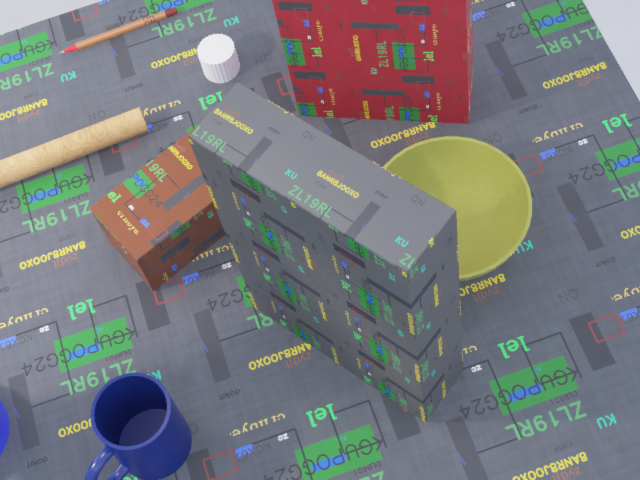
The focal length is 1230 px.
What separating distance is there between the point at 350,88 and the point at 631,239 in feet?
0.947

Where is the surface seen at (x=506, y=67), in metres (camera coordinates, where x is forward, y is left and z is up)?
(1.193, -0.180, 0.167)

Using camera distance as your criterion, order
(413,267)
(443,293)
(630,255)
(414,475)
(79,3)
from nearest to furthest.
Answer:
(413,267), (443,293), (414,475), (630,255), (79,3)

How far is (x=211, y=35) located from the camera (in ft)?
3.981

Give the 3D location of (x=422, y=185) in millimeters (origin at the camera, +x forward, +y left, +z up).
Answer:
(1126, -94, 50)

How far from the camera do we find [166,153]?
1117 millimetres

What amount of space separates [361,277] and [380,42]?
0.298 metres

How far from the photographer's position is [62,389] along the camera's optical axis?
1088 mm

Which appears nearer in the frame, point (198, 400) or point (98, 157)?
point (198, 400)

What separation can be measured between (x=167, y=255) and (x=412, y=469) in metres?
0.287

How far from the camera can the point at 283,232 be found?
884 mm

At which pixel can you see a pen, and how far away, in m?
(122, 30), 1.262 m

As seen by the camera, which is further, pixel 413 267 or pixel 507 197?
pixel 507 197

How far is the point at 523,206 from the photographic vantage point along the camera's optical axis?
1.077 metres

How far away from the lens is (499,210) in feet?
3.631

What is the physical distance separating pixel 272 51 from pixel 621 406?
49.1 cm

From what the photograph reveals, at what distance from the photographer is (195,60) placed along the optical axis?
4.073 ft

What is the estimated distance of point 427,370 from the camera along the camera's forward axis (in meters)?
0.952
